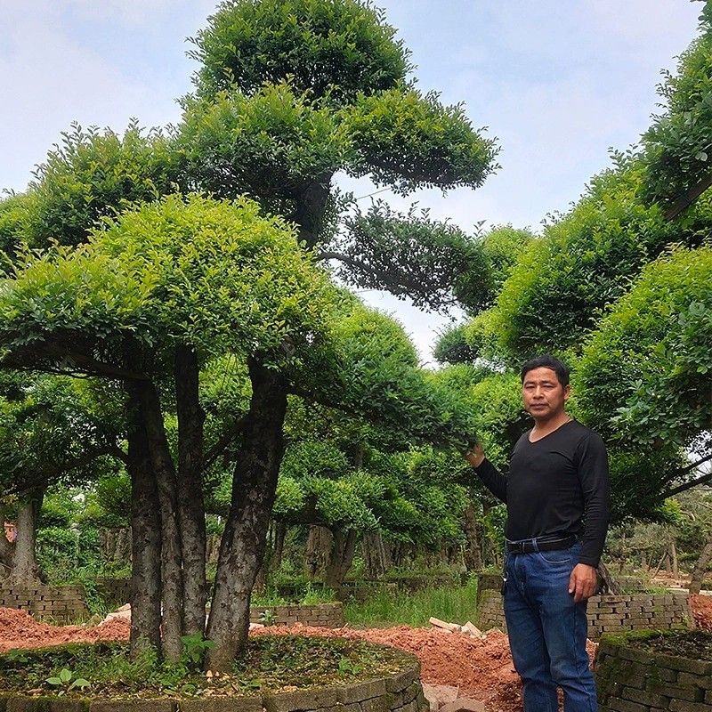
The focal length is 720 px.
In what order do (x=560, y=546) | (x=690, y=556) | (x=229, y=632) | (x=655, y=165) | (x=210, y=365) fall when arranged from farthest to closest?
(x=690, y=556), (x=210, y=365), (x=229, y=632), (x=655, y=165), (x=560, y=546)

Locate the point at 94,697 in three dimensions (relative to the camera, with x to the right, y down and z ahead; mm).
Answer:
(-1384, 1808, 3797)

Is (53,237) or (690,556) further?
(690,556)

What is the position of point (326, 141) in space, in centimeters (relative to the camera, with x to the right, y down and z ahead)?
(-21, -149, 496)

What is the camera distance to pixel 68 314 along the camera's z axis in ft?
12.1

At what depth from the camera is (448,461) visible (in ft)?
30.5

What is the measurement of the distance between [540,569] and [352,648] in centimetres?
248

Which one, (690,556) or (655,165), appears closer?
(655,165)

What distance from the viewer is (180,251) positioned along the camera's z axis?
164 inches

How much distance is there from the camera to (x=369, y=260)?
6152 millimetres

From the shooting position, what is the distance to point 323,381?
4668 mm

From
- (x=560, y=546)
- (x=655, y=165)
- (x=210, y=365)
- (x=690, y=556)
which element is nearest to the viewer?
(x=560, y=546)

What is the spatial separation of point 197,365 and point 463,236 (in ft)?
8.01

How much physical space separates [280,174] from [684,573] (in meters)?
23.1

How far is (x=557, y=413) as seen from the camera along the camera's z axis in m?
3.30

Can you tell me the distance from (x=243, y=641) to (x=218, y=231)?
8.78 ft

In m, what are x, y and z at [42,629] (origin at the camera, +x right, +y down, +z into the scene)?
(-3.89, 3.40, 8.90)

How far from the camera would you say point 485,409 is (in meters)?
9.05

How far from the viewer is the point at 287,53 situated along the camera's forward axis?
5.58 metres

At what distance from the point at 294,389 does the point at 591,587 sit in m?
2.69

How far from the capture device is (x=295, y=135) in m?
4.98

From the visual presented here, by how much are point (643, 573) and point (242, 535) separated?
13225 mm
